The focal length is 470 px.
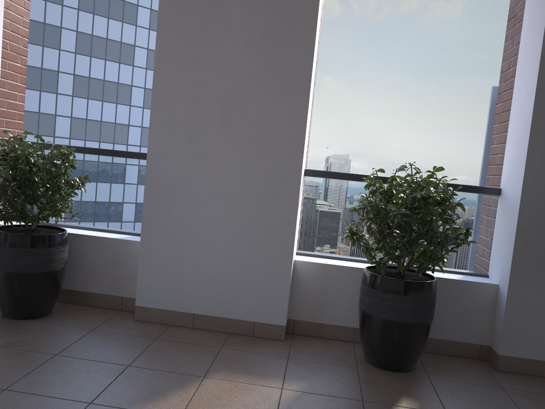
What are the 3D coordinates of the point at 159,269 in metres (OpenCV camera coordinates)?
(-0.73, 0.42, 3.07)

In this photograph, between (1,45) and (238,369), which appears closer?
(238,369)

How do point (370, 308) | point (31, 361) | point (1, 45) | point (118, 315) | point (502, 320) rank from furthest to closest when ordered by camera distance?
point (1, 45)
point (118, 315)
point (502, 320)
point (370, 308)
point (31, 361)

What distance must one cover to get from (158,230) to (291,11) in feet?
5.23

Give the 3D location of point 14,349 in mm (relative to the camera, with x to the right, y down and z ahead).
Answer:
(-1370, 766, 2503)

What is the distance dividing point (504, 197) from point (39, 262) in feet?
9.65

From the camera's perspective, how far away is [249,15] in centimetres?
289

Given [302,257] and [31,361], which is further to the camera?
[302,257]

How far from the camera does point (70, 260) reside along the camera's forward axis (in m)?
3.29

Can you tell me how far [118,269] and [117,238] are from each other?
21cm

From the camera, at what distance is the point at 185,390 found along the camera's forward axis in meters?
2.24

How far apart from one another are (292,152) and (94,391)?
1689mm

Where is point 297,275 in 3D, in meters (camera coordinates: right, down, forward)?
(0.17, 0.47, 3.12)

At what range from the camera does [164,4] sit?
2.95m

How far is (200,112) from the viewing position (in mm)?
2969

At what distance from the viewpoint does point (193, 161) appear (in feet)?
9.83

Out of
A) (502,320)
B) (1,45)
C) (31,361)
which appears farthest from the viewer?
(1,45)

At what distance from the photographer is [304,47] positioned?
2.87 m

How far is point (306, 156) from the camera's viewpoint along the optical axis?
11.2ft

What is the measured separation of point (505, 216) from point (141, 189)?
246cm

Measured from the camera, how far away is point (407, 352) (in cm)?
265

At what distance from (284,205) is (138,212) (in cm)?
115

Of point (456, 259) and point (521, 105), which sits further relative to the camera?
point (456, 259)
